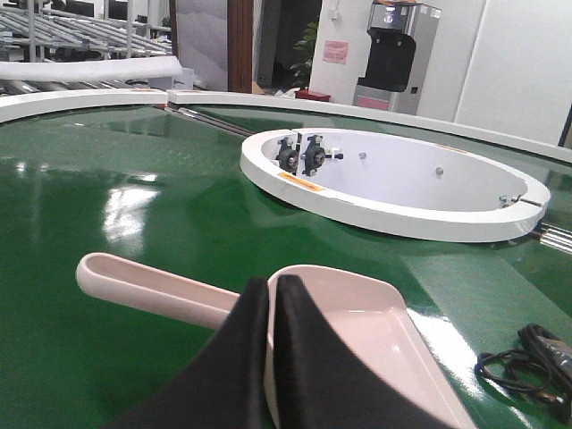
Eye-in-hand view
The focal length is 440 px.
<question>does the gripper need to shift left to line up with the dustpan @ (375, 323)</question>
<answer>No.</answer>
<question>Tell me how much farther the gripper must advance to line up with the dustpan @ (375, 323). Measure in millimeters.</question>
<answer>242</answer>
